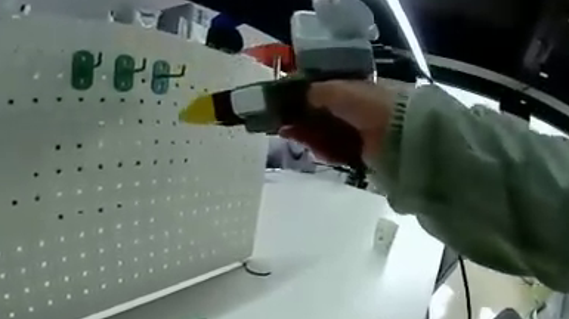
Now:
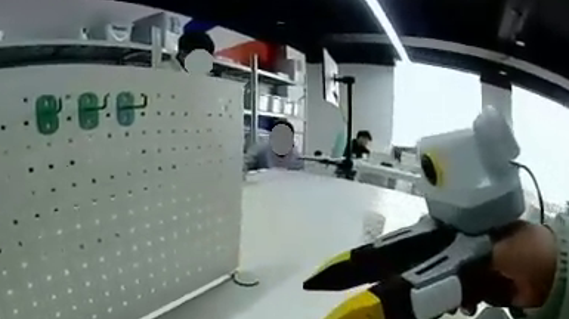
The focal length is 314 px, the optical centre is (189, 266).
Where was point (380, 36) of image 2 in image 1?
[405, 51]
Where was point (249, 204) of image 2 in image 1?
[262, 199]
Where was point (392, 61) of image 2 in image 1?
[414, 78]
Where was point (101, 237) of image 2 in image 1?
[121, 203]
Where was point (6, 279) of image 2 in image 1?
[18, 234]
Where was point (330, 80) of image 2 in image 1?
hidden
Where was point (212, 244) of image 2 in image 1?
[228, 228]
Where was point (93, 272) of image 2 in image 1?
[109, 239]
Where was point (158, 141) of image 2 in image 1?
hidden
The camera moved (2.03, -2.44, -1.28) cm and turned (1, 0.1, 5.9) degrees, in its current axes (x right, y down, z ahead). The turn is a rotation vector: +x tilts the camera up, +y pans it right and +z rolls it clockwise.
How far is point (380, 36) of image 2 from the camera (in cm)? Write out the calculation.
Match in image 1: (405, 51)
Lens distortion: too large to triangulate
Estimated depth ≈ 318.7 cm
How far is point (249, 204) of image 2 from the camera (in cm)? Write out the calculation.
Match in image 1: (262, 199)
Lens distortion: small
Corrected for the turn = (262, 199) rotated by (-1, -0.1, -5.9) degrees = (254, 198)
Parallax in y = 198 - 204 = -6 px, too small to triangulate
Estimated depth ≈ 113.4 cm
